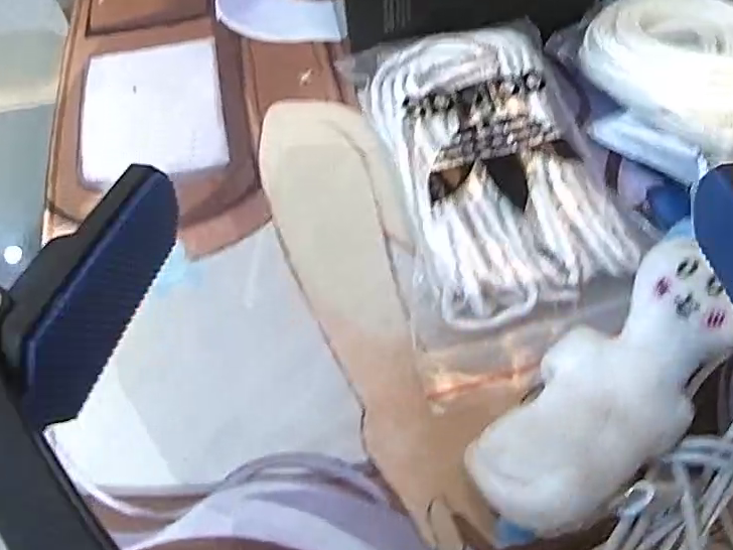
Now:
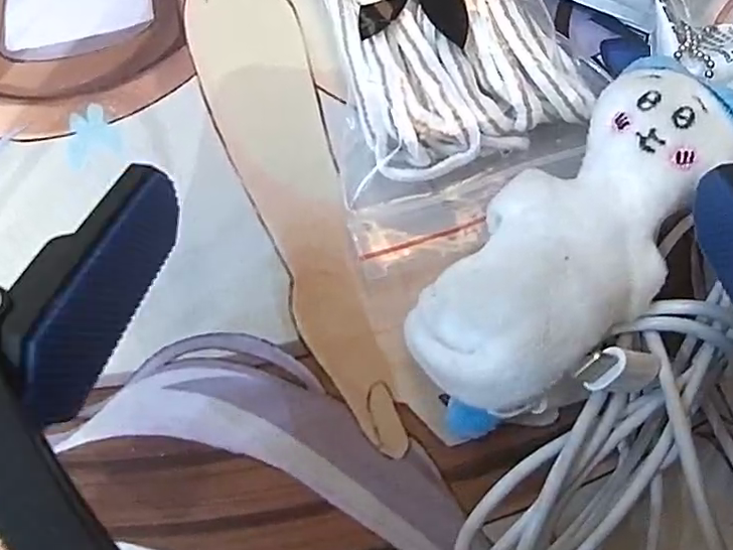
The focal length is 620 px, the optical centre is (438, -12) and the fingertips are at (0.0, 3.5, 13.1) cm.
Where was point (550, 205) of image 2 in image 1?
[596, 362]
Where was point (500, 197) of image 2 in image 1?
[554, 351]
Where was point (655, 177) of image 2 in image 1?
[688, 338]
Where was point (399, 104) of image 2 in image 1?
[465, 263]
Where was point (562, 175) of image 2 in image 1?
[608, 331]
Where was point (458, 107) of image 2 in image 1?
[517, 265]
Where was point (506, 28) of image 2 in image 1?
[562, 192]
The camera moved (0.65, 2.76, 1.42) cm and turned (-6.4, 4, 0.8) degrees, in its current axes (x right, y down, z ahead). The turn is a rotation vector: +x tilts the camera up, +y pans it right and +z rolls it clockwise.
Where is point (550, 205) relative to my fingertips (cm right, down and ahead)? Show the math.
In image 1: (596, 362)
Lens distortion: too large to triangulate
Depth by eye ≈ 11.2 cm
Right of the camera ≈ 2.1 cm
Down from the camera ≈ 4.2 cm
From the fingertips = (right, down, depth) - fingertips = (2.1, 4.2, 11.2) - (0.0, 3.5, 13.1) = (2.1, 0.7, -1.9) cm
If I closed now, would that point be between the fingertips? maybe
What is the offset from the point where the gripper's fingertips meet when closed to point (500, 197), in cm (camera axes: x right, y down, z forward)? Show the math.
In image 1: (554, 351)
Lens distortion: too large to triangulate
Depth by eye ≈ 12.2 cm
Right of the camera ≈ 1.3 cm
Down from the camera ≈ 4.3 cm
From the fingertips = (right, down, depth) - fingertips = (1.3, 4.3, 12.2) - (0.0, 3.5, 13.1) = (1.3, 0.8, -0.9) cm
If I closed now, would that point be between the fingertips? yes
